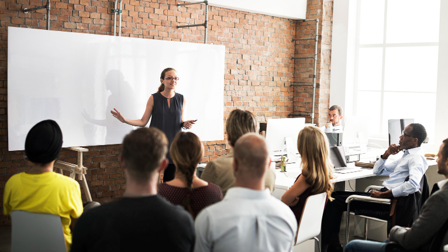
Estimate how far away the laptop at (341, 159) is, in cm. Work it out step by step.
Endpoints: (333, 169), (361, 169)
Real span ≈ 29.3 cm
Span in the image = 361 − 333 = 28 px
Focal length ≈ 490 px
Depth = focal length × real span ÷ span in the image = 490 × 29.3 ÷ 28 = 512.8 cm
